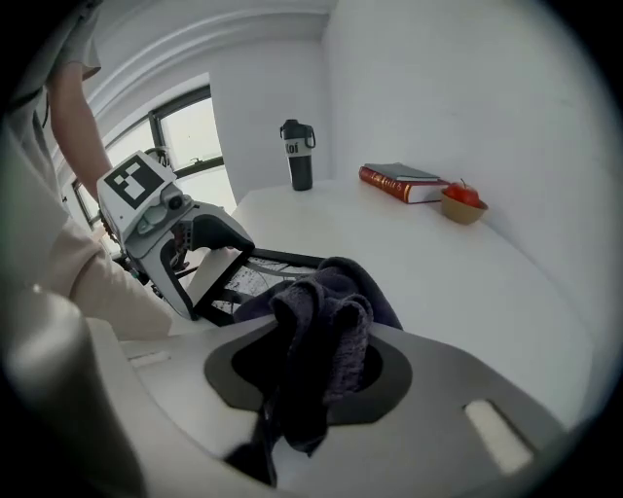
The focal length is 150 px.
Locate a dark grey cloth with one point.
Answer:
(327, 326)

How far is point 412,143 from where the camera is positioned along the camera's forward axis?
0.408m

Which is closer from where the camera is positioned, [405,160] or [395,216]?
[395,216]

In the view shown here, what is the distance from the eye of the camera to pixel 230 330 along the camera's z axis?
70mm

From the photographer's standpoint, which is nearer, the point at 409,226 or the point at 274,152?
the point at 409,226

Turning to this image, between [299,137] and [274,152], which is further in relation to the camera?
[274,152]

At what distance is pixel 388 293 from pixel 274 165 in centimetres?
151.3

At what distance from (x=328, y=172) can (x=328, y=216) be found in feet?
4.344

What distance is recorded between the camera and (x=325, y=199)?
385 millimetres

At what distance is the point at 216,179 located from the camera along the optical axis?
1.540 meters

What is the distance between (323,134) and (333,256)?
4.790ft

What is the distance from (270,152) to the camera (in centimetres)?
124.7

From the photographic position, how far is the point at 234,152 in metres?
1.200

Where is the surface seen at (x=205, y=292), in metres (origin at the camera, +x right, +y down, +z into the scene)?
(-0.134, 0.061, 0.156)

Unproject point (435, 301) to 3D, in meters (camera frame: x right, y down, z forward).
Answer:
(0.134, 0.062, 0.127)

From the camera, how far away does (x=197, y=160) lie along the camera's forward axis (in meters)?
1.358

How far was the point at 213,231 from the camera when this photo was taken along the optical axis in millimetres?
204

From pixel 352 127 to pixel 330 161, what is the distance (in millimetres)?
577
